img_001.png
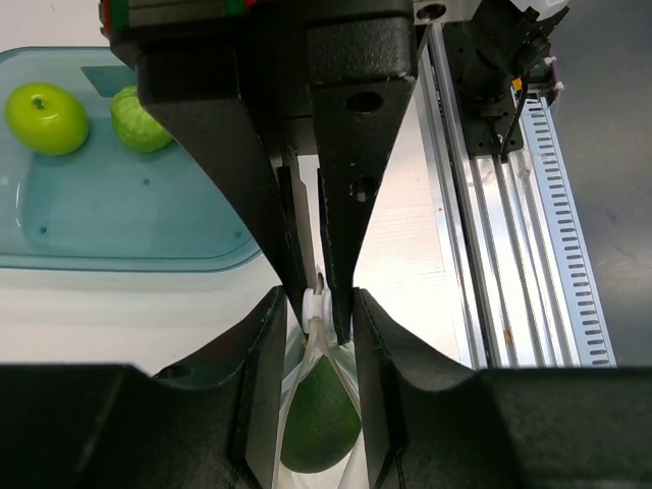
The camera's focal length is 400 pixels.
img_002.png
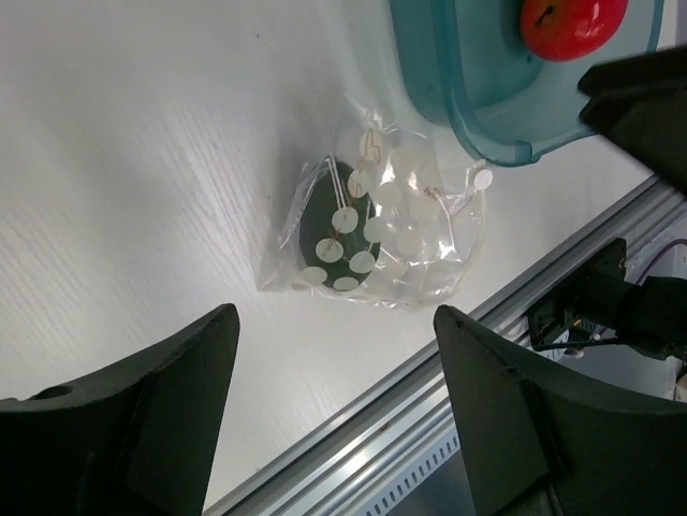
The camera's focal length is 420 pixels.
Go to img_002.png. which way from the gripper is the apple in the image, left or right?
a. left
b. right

b

